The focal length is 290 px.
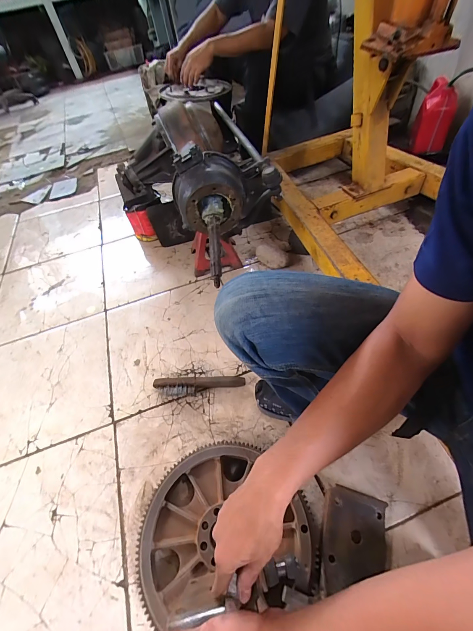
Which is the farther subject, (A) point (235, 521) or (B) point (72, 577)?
(B) point (72, 577)

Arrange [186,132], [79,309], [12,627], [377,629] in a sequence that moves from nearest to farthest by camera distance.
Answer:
[377,629] → [12,627] → [186,132] → [79,309]

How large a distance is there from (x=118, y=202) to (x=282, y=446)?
56.83 inches

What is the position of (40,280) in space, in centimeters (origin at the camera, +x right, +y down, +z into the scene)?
(-74.7, -13.6, 109.2)

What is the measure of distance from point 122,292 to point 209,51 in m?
0.81

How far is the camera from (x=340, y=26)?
1.23m

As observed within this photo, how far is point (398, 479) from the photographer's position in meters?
0.58

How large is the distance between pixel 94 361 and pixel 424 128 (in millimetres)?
1489

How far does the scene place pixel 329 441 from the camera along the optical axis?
301mm

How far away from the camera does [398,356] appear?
1.009 ft

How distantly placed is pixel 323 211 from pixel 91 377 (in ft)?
2.80

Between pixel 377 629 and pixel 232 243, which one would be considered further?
pixel 232 243

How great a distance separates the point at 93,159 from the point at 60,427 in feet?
5.29

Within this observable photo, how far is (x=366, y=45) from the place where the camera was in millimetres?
628

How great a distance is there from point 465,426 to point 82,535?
70.3 centimetres

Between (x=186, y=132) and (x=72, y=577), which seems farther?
(x=186, y=132)

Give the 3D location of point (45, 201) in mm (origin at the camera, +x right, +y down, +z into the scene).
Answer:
(-969, -581, 1450)

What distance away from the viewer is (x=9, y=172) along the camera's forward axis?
1665mm

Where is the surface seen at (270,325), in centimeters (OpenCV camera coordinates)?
(3.9, 1.1, 32.7)

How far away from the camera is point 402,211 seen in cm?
108.3

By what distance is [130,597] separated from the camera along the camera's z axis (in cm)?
51.2

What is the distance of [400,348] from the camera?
1.010 ft

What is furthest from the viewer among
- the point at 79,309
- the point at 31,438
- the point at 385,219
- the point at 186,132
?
the point at 385,219
